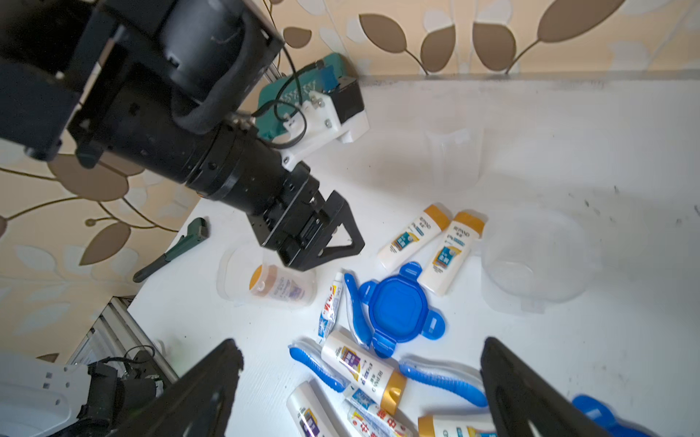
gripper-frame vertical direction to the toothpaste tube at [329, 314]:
Down
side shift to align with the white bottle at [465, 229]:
Right 16.3 centimeters
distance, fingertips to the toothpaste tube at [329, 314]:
31.8 centimeters
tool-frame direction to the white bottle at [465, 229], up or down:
Down
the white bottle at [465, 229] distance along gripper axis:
26.2 centimeters
